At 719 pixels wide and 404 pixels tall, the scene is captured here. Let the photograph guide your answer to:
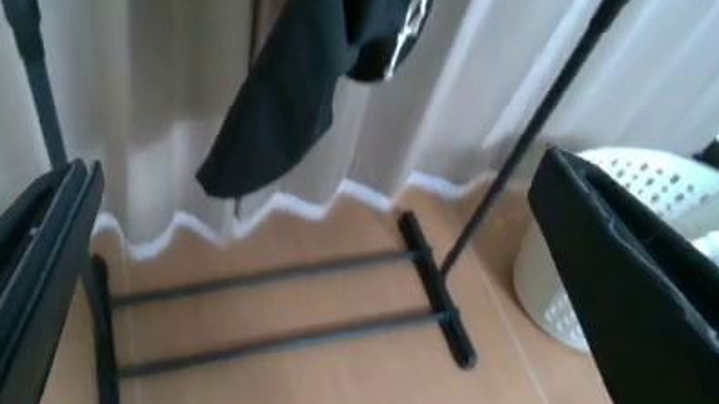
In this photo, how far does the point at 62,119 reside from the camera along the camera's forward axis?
3.341 feet

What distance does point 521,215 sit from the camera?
166.8cm

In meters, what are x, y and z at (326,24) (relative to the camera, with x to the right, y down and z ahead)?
(-0.030, -0.152, 0.507)

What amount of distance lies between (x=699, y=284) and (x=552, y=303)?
125.3cm

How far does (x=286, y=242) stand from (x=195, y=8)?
0.665 meters

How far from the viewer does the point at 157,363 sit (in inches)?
47.02

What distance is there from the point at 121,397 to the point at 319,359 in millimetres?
421

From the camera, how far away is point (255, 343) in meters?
1.273

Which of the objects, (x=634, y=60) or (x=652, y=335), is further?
(x=634, y=60)

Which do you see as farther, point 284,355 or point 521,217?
point 521,217

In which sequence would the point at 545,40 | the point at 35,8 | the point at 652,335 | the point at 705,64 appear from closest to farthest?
the point at 652,335, the point at 35,8, the point at 545,40, the point at 705,64

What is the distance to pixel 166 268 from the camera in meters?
1.344

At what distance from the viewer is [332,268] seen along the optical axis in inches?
56.42

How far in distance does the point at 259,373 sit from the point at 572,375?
2.292ft

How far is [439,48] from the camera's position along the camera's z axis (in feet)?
3.883

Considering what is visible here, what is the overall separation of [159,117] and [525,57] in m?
0.767

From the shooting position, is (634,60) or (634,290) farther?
(634,60)

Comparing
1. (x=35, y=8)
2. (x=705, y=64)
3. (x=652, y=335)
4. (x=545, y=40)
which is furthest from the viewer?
(x=705, y=64)

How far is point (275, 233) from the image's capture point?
1.475 m

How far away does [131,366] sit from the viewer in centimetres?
118.2

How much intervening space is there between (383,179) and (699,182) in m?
0.688

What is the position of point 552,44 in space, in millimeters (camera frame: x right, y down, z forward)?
(388, -324, 1288)

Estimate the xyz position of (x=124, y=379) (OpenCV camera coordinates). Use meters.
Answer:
(-0.482, 0.365, 1.163)
